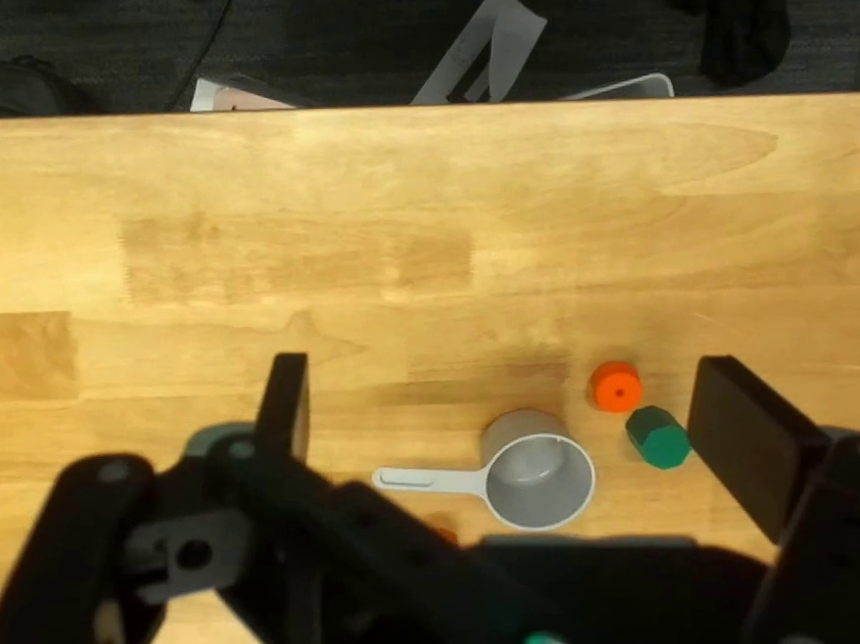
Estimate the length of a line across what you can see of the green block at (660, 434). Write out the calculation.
Actual size ≈ 3.7 cm
Edge pixels: (639, 451), (677, 422)
Size in the image = √((677 - 639)² + (451 - 422)²) = 48 px
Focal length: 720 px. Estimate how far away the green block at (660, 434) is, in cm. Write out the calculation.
Depth = focal length · actual size / size in the image = 720 · 3.7 / 48 = 55.5 cm
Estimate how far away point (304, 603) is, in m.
0.097
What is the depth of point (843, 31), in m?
1.310
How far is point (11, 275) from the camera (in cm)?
55.6
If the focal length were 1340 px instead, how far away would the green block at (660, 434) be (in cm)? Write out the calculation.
Depth = focal length · actual size / size in the image = 1340 · 3.7 / 48 = 103.3 cm
